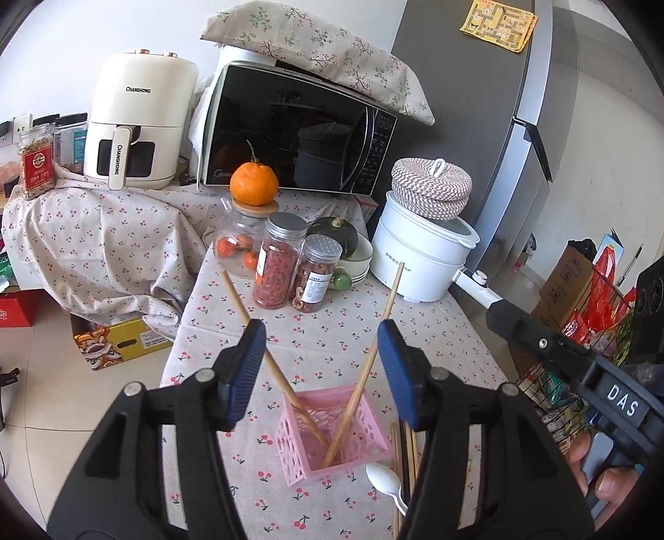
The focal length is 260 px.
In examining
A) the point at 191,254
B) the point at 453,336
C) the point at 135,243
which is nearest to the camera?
the point at 135,243

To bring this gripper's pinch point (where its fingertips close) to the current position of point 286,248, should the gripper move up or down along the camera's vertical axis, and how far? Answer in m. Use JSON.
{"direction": "up", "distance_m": 0.052}

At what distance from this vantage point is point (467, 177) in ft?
1.397

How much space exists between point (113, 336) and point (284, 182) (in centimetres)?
54.5

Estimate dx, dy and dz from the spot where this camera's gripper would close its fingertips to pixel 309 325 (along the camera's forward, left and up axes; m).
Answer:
(0.267, 0.017, -0.067)

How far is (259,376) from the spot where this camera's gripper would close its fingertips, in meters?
0.213

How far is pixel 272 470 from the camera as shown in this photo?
196 millimetres

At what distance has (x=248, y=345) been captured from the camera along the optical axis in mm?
95

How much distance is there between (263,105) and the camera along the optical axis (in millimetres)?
408

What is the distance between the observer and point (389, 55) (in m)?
0.436

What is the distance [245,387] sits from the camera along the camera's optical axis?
82 millimetres

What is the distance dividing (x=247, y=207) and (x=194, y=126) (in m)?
0.250

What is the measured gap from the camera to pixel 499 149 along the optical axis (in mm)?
507

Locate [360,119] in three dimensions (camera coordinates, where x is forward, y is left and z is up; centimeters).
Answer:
(52.8, -9.2, 33.3)

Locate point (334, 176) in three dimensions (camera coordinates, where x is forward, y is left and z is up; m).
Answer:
(0.606, -0.034, 0.209)

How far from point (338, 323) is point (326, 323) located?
0.021 m

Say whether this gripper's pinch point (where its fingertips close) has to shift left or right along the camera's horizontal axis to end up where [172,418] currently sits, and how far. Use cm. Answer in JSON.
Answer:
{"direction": "left", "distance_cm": 4.8}

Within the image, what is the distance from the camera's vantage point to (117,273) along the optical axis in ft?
1.351

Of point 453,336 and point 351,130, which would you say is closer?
point 453,336

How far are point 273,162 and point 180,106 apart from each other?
0.245 meters

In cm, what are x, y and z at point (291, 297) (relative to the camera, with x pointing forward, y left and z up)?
(42.5, 5.0, -6.1)

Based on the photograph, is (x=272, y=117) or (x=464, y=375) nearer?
(x=464, y=375)

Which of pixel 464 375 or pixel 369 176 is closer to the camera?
pixel 464 375

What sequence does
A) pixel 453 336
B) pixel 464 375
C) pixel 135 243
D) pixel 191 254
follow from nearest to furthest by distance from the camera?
pixel 464 375
pixel 135 243
pixel 453 336
pixel 191 254

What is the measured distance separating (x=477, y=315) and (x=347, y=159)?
1.042m

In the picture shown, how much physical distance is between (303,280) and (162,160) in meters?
0.385

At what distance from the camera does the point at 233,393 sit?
0.229ft
